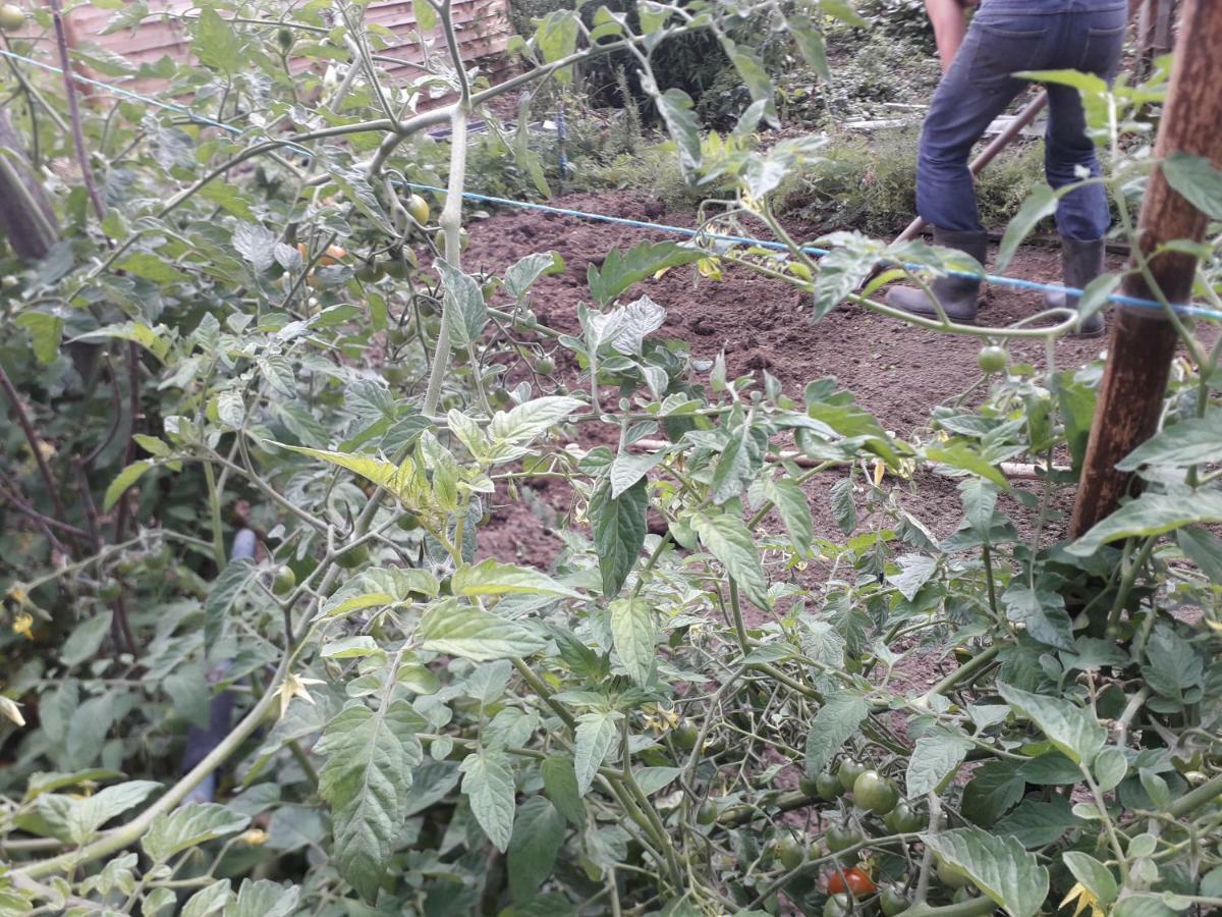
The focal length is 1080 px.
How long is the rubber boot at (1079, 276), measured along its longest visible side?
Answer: 0.28 metres
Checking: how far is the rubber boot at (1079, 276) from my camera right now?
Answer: 3.15 metres
